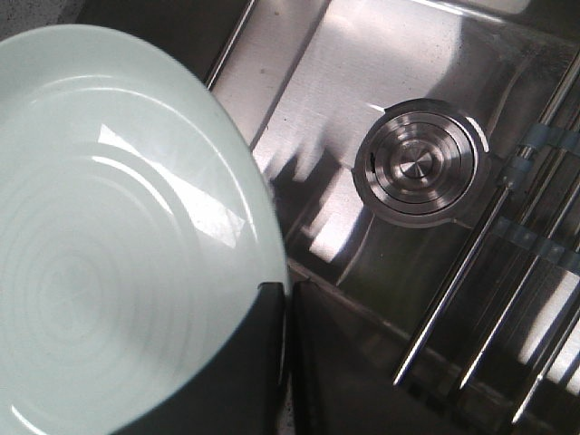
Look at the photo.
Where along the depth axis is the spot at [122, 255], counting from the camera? Approx. 167 mm
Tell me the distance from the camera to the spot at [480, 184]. Approx. 446 mm
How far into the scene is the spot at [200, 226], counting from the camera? Approx. 158 mm
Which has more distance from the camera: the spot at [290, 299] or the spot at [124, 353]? The spot at [124, 353]
